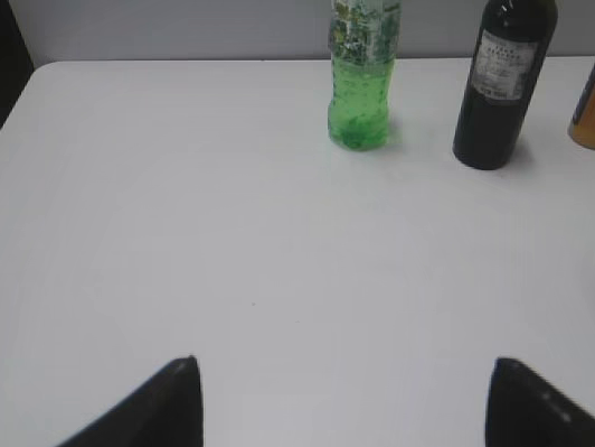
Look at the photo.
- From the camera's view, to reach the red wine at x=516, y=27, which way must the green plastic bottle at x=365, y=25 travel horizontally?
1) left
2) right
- 2
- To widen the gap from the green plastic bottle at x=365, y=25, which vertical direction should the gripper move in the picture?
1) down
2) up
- 1
